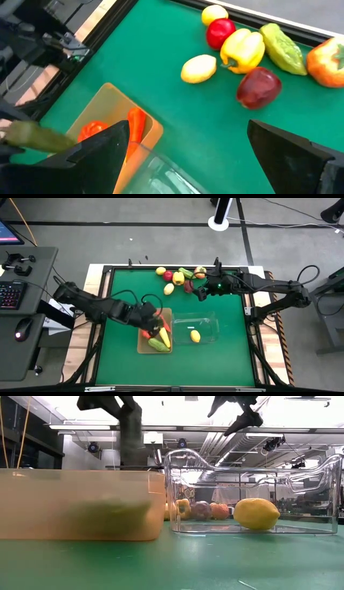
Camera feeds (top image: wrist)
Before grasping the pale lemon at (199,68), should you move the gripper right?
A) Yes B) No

A

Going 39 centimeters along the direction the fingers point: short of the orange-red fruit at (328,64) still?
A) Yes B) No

B

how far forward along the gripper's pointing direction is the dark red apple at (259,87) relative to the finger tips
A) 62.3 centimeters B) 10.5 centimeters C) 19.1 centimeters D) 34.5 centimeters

C

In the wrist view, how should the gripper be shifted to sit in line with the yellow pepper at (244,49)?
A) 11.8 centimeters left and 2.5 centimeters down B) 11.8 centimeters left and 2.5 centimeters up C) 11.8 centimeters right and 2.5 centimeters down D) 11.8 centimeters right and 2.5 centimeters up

D

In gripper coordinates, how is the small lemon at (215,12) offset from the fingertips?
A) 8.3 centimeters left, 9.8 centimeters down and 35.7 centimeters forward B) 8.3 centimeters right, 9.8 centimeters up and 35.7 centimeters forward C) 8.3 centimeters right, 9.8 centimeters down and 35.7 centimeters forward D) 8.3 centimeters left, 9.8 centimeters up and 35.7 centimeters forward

B

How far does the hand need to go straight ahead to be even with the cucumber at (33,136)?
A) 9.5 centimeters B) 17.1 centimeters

A

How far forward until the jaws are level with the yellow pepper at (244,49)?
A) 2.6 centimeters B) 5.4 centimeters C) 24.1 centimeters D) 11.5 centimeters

C

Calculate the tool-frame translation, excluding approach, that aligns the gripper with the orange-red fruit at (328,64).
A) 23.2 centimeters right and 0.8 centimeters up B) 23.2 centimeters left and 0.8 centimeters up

A

